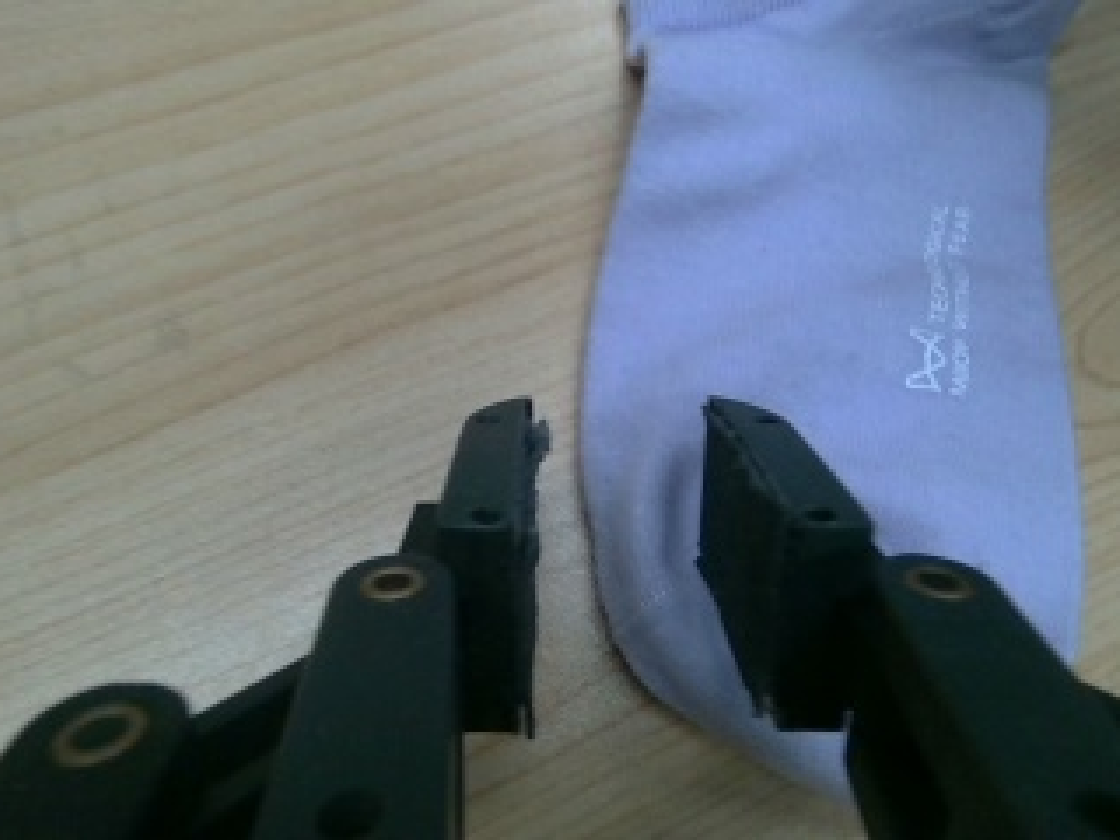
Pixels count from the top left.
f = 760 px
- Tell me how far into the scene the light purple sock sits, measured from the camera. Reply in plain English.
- From the viewpoint of this photo, the light purple sock is 140 mm away.
